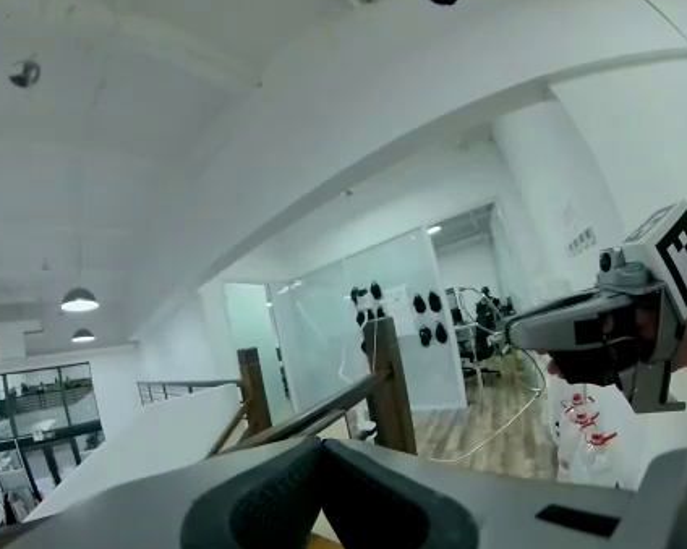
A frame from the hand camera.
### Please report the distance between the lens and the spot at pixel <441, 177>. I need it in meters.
around 3.09 m

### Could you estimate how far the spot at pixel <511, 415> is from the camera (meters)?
around 2.10 m

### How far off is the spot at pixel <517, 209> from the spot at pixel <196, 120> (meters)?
around 3.60 m

